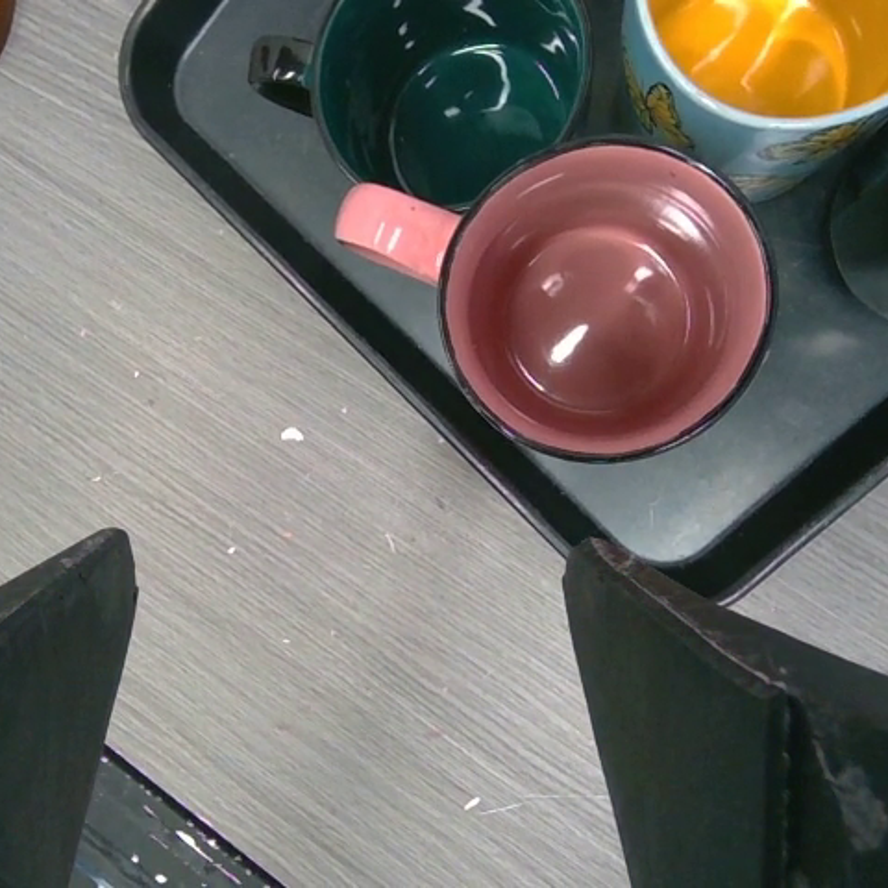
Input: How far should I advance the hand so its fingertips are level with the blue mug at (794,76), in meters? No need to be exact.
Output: 0.21 meters
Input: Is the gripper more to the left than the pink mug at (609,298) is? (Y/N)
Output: Y
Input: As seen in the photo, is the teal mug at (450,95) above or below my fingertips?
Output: above
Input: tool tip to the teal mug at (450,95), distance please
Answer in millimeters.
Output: 239 millimeters
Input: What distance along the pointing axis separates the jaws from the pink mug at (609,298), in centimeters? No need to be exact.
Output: 10 centimeters
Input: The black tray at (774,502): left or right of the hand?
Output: right
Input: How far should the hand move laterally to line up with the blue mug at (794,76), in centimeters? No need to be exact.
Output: 16 centimeters right
